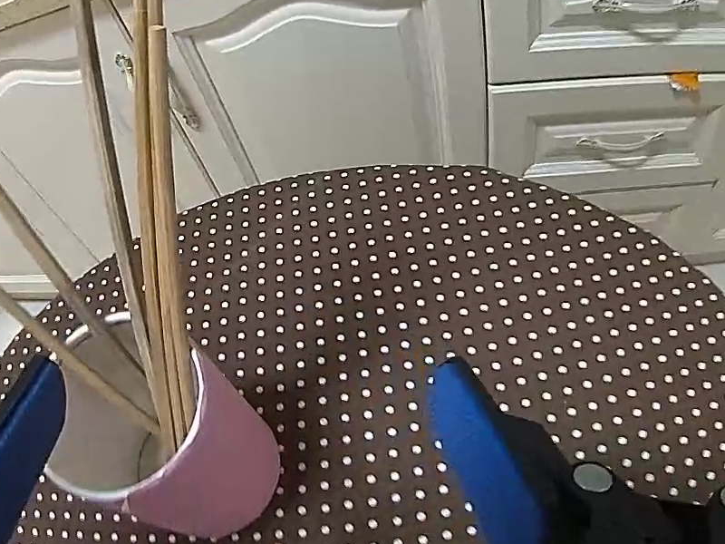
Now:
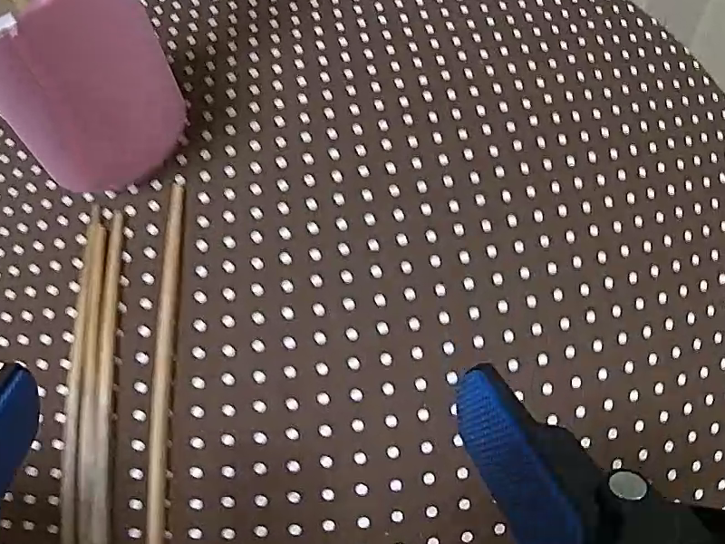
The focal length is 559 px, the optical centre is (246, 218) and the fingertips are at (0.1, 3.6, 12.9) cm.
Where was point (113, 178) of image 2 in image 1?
[218, 534]
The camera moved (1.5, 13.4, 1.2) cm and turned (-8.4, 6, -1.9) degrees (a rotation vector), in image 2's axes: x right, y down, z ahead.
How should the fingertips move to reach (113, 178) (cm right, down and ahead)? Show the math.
Match in image 1: (218, 534)
Lens distortion: too large to triangulate
Depth by eye ~ 24.7 cm
Right of the camera = (x - centre x) * depth / focal length = (113 - 246) * 24.7 / 559 = -5.9 cm
Down from the camera = (y - centre y) * depth / focal length = (178 - 218) * 24.7 / 559 = -1.8 cm
Offset = (right, down, depth) - fingertips = (-5.9, -1.8, 24.7) - (0.1, 3.6, 12.9) = (-6.0, -5.4, 11.8) cm
Would the fingertips close on that exact spot? no
